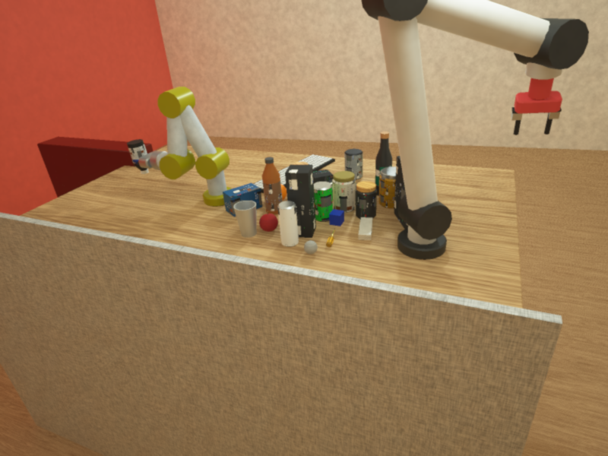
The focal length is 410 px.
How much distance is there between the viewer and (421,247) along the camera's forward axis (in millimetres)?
1144

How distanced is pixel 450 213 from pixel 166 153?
1010mm

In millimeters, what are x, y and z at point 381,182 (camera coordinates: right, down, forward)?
(264, -155, 1416)

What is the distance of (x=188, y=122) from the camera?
4.717 feet

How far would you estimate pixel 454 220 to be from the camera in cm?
133.5

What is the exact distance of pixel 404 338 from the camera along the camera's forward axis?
2.495ft

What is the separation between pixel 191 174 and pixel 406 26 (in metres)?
1.245

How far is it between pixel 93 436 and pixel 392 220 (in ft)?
4.596

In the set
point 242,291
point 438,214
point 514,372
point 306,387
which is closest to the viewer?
point 514,372

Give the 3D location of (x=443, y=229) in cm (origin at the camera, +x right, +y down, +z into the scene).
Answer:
(37.9, 0.3, 112.5)

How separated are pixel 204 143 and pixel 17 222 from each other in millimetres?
623

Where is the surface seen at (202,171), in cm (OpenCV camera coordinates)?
(-36.7, -20.5, 149.4)

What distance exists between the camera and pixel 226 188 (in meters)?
1.568

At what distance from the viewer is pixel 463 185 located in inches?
61.93

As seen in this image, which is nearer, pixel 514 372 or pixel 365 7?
pixel 514 372

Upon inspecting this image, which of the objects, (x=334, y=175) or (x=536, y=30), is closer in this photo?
(x=536, y=30)

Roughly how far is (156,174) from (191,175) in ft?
0.561

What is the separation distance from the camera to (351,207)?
1423 mm

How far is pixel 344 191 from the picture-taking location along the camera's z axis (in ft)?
4.548

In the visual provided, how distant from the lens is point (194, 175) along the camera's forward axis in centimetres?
185.2

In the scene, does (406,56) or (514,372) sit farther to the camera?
(406,56)

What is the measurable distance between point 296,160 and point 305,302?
3.972 ft

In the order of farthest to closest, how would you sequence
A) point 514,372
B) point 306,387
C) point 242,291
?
point 306,387 > point 242,291 > point 514,372
